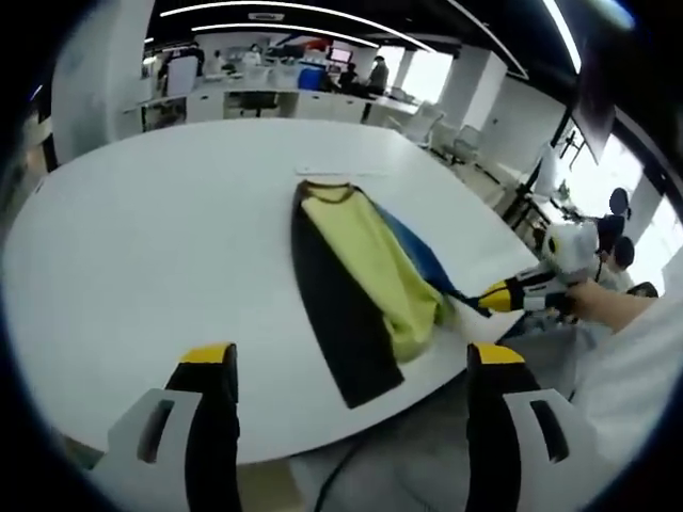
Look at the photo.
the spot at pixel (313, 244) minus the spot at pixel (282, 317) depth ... 9.7 centimeters
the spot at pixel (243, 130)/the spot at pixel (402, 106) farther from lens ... The spot at pixel (402, 106)
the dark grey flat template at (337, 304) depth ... 33.0 centimeters
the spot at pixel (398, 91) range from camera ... 394.6 centimeters
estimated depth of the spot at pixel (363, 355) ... 28.4 centimeters
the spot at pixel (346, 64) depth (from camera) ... 387.4 centimeters
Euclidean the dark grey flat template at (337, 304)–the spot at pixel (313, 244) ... 12.1 centimeters
